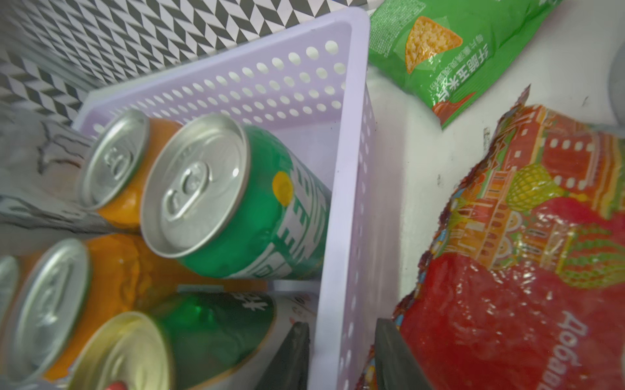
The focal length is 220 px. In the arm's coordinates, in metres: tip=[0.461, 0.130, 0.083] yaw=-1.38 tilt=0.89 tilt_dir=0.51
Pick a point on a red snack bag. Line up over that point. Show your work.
Red snack bag: at (511, 317)
Where the gripper would land: (331, 329)
Error right in the picture: about 0.074 m
Error up in the picture: about 0.004 m
Picture right, in the arm's axes = (cos(yaw), sin(yaw)) = (cos(-1.38), sin(-1.38)) = (0.190, -0.982)
Picture up, in the arm's axes = (-sin(yaw), cos(yaw)) = (0.982, 0.190)
Move = error right * picture right + error up * picture up = 0.074 * (0.190, -0.982) + 0.004 * (0.982, 0.190) = (0.018, -0.072) m
Target = tip + move = (0.461, 0.130) + (0.018, -0.072) = (0.479, 0.058) m
Distance to move = sqrt(0.018^2 + (-0.072)^2) = 0.074 m
Lined up to begin with (within 0.02 m)? 0.074 >= 0.02, so no
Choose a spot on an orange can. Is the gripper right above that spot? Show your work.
Orange can: at (133, 138)
Where the gripper would land: (331, 329)
Error right in the picture: about -0.091 m
Error up in the picture: about 0.083 m
Picture right, in the arm's axes = (cos(yaw), sin(yaw)) = (cos(-1.38), sin(-1.38)) = (0.190, -0.982)
Picture up, in the arm's axes = (-sin(yaw), cos(yaw)) = (0.982, 0.190)
Move = error right * picture right + error up * picture up = -0.091 * (0.190, -0.982) + 0.083 * (0.982, 0.190) = (0.064, 0.105) m
Target = tip + move = (0.461, 0.130) + (0.064, 0.105) = (0.525, 0.235) m
Distance to move = sqrt(0.064^2 + 0.105^2) = 0.123 m
Lined up (within 0.02 m)? 0.123 >= 0.02, so no
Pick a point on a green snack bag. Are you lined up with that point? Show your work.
Green snack bag: at (443, 46)
Where the gripper would land: (331, 329)
Error right in the picture: about 0.075 m
Error up in the picture: about 0.176 m
Picture right, in the arm's axes = (cos(yaw), sin(yaw)) = (cos(-1.38), sin(-1.38)) = (0.190, -0.982)
Picture up, in the arm's axes = (-sin(yaw), cos(yaw)) = (0.982, 0.190)
Move = error right * picture right + error up * picture up = 0.075 * (0.190, -0.982) + 0.176 * (0.982, 0.190) = (0.187, -0.040) m
Target = tip + move = (0.461, 0.130) + (0.187, -0.040) = (0.648, 0.090) m
Distance to move = sqrt(0.187^2 + (-0.040)^2) = 0.191 m
Lined up (within 0.02 m)? 0.191 >= 0.02, so no
